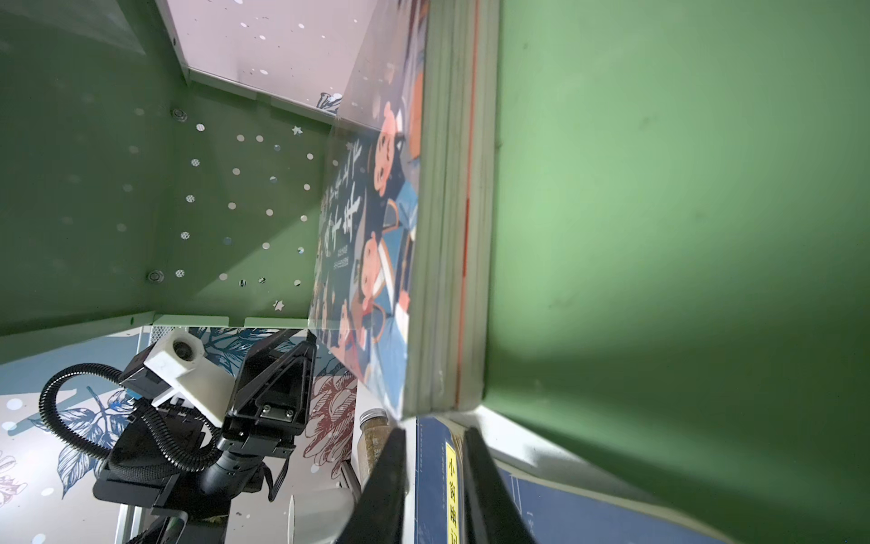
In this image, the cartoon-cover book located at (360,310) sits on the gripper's left.
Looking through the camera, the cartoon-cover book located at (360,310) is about 0.12 metres away.
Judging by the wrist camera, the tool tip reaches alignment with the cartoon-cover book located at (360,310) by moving up.
